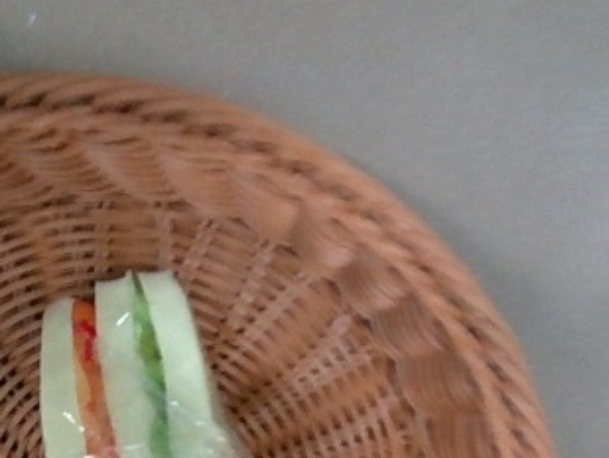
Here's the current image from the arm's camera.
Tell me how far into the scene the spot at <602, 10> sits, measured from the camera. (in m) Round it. 0.25 meters
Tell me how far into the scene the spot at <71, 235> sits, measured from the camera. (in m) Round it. 0.25 meters
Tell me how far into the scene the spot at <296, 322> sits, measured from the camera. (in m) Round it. 0.25 meters
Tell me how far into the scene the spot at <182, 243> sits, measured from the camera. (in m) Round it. 0.25 meters
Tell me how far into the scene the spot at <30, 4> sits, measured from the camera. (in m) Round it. 0.26 meters
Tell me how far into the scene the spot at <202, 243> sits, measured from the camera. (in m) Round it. 0.25 meters
